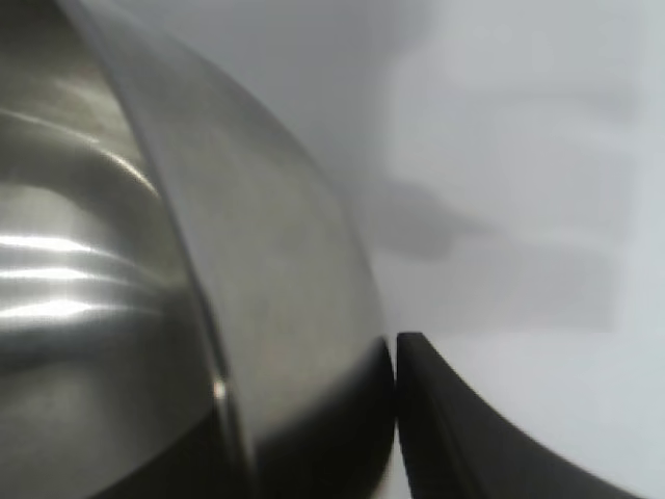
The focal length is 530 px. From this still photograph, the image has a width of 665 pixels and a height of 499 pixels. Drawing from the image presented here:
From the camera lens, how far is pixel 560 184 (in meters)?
0.165

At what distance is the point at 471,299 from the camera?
179mm

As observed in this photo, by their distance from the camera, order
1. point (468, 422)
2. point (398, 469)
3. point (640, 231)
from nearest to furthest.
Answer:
point (468, 422) < point (640, 231) < point (398, 469)

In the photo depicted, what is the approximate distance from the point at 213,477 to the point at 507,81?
0.147 m

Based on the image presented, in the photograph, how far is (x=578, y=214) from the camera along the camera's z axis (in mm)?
164

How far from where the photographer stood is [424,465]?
0.300 ft

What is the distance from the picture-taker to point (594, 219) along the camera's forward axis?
16.2 cm

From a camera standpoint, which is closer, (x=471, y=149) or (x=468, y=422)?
(x=468, y=422)

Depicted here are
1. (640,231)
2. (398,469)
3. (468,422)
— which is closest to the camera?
(468,422)

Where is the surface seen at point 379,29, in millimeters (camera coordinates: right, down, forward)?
(15, -72, 186)

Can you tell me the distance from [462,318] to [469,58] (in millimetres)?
86

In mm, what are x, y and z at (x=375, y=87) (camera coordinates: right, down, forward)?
(14, -53, 187)

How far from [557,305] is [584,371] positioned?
0.022 meters

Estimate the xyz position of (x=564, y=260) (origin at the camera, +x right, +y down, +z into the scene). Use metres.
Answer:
(0.071, 0.007, 0.166)

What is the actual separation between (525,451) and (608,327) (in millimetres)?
106

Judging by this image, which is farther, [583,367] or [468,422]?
[583,367]

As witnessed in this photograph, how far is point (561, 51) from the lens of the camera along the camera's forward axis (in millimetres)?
163

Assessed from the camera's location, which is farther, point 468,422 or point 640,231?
point 640,231

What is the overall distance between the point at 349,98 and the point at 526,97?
6.0cm

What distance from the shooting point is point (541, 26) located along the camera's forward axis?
0.543 ft

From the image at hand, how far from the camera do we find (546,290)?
0.169 metres

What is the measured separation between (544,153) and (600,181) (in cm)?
1.8

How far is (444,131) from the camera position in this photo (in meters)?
0.179
